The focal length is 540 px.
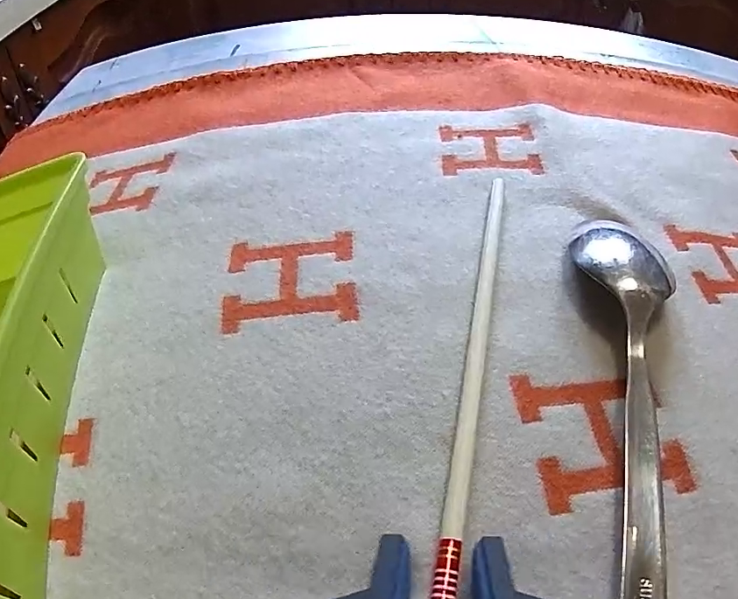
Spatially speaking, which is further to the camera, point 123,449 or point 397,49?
point 397,49

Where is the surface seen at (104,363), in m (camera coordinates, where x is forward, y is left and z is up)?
(0.167, 0.090, -0.017)

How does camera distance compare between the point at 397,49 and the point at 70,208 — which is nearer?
the point at 70,208

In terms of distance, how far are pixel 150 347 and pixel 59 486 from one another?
5.5 cm

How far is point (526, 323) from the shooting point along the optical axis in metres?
0.17

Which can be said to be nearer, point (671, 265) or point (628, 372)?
point (628, 372)

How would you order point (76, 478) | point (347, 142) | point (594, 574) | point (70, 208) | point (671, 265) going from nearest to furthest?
point (594, 574) → point (76, 478) → point (70, 208) → point (671, 265) → point (347, 142)

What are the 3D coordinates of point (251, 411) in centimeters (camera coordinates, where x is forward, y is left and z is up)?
(15.0, 3.4, -3.1)

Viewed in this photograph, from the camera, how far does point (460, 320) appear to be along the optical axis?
169 millimetres

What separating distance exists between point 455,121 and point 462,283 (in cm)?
11.8

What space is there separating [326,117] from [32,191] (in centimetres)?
14.6

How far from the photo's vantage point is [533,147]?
242mm

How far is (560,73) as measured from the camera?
0.31 meters

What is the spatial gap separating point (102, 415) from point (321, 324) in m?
0.08

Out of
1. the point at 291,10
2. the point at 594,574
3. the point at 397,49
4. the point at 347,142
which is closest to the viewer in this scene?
the point at 594,574

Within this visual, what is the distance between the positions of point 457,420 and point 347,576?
0.172ft

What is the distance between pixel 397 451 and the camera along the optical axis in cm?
13.9

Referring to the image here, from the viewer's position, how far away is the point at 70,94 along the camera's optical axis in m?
0.36

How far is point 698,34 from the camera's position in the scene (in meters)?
0.74

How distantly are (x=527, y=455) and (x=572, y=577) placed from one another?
1.41 inches

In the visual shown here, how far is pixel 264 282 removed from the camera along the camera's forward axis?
18.6 centimetres

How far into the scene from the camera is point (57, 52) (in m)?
0.47

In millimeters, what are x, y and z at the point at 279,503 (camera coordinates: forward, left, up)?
(130, 24, -51)
